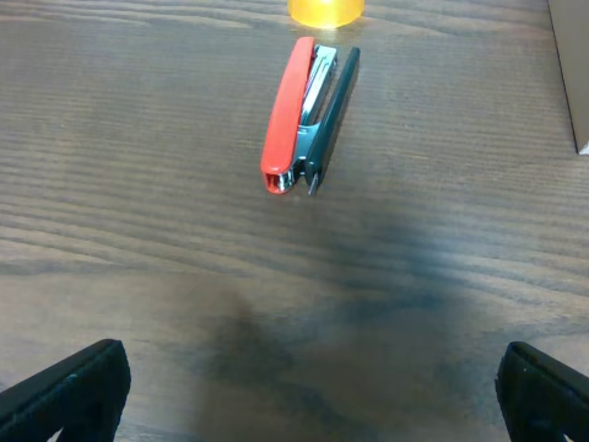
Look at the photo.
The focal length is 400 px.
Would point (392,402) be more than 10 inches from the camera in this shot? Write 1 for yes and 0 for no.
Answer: 0
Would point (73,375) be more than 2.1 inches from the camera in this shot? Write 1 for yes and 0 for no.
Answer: 1
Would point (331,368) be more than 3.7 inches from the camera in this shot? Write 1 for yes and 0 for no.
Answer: 1
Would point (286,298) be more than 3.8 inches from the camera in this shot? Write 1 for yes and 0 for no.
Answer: 1
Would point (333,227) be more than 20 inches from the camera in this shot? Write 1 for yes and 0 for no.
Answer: 0
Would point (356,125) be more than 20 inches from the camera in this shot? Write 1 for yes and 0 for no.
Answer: 0
